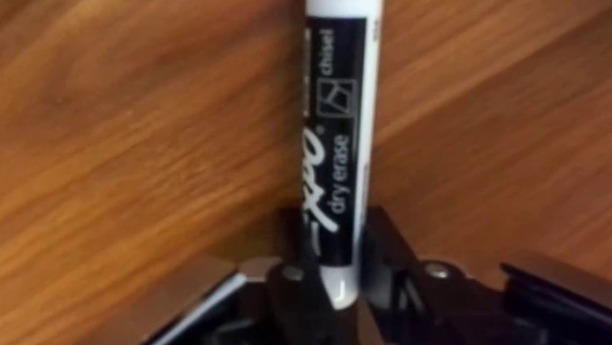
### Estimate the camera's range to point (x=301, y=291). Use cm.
12.1 cm

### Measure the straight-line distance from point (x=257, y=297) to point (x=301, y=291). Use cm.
1.3 cm

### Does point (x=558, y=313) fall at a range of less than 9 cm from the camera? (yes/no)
no

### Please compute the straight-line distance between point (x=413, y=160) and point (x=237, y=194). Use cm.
5.2 cm

